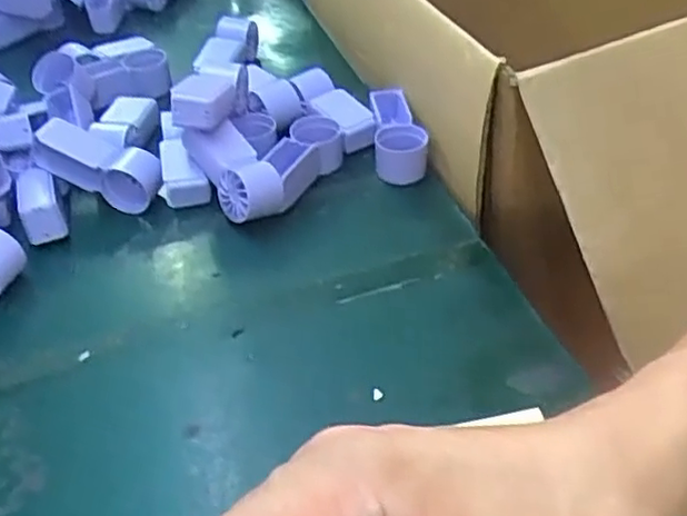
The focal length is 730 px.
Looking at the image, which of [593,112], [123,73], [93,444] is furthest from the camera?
[123,73]

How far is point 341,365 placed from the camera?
0.44 metres

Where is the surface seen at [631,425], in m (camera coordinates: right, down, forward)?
(0.080, 0.046, 0.204)

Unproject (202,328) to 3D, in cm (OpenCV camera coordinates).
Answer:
(-9.0, 4.5, 46.8)

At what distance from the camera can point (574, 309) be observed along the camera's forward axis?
0.62 m

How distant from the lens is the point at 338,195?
0.57 m

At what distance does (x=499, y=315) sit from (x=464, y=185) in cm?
12.8

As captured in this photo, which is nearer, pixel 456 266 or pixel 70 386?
pixel 70 386

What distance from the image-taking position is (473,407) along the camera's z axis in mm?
411

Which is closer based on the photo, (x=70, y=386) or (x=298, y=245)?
(x=70, y=386)

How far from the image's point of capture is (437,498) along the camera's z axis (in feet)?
0.56

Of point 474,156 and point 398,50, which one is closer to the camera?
point 474,156

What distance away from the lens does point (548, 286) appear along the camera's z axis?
1.990 ft

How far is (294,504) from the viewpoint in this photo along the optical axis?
0.17m

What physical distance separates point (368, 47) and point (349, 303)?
1.021 feet

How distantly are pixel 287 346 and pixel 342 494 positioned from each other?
0.947 ft

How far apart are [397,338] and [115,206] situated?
25.6 cm

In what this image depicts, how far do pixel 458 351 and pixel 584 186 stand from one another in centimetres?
13.3

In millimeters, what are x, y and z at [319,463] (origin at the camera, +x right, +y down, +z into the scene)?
(-6, 48, 173)

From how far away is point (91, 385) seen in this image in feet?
1.43

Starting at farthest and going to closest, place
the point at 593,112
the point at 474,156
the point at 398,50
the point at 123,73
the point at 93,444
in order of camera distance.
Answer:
the point at 123,73 > the point at 398,50 > the point at 474,156 > the point at 593,112 > the point at 93,444

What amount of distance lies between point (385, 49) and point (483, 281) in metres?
0.27

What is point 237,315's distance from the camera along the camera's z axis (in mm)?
473
